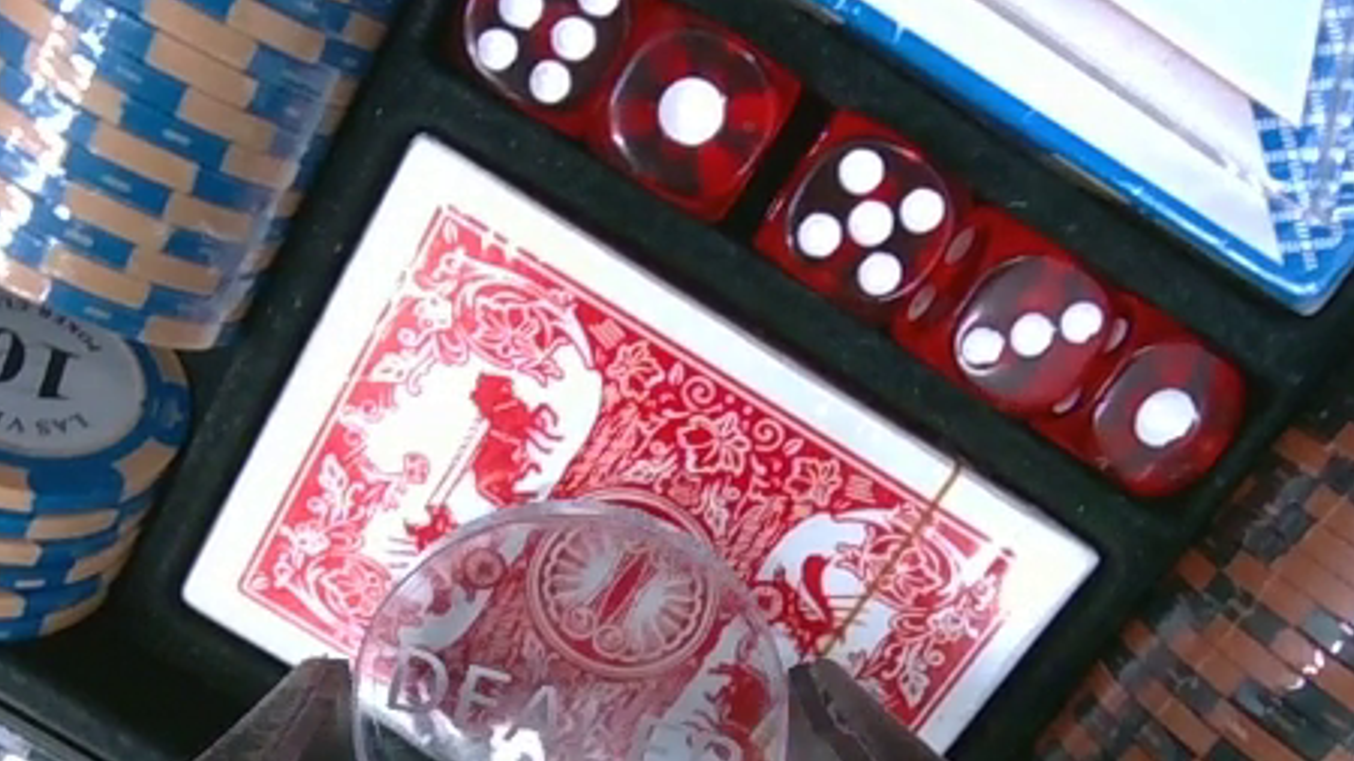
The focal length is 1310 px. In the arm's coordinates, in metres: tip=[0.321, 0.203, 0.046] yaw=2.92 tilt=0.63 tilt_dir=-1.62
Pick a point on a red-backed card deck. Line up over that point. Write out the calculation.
Red-backed card deck: pixel (494, 383)
Spot straight below the gripper: (576, 686)
Error right in the picture ≈ -0.010 m
Error up in the picture ≈ 0.034 m
Picture right, in the arm's axes = (cos(yaw), sin(yaw)) = (cos(2.92), sin(2.92)) = (-0.976, 0.220)
Picture up, in the arm's axes = (-sin(yaw), cos(yaw)) = (-0.220, -0.976)
Move = error right × picture right + error up × picture up = -0.010 × (-0.976, 0.220) + 0.034 × (-0.220, -0.976) = (0.002, -0.035) m
Goal = tip + move = (0.321, 0.203) + (0.002, -0.035) = (0.323, 0.168) m
Distance to move = √(0.002² + (-0.035)²) = 0.035 m
Already lined up (within 0.02 m)? 0.035 ≥ 0.02, so no
